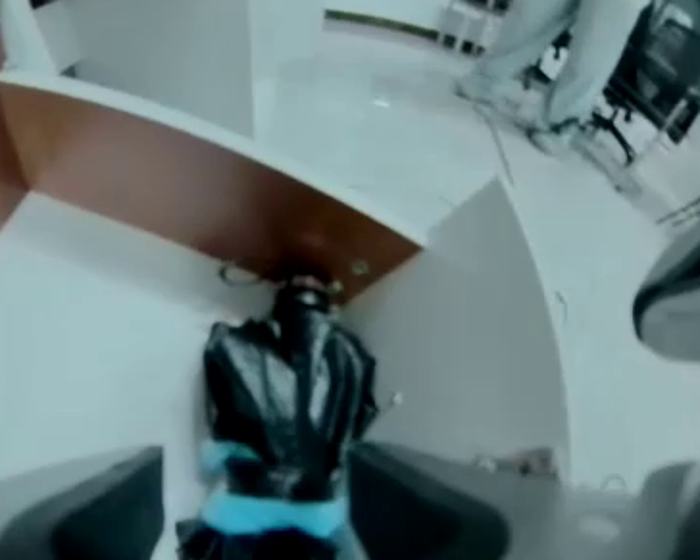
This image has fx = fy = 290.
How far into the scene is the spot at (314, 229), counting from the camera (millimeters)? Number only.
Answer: 174
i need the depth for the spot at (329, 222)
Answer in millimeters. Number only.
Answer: 169
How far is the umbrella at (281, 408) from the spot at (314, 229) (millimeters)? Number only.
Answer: 104
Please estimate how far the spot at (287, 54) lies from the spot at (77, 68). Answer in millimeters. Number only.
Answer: 937
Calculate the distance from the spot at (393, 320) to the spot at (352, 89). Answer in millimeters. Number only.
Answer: 1161
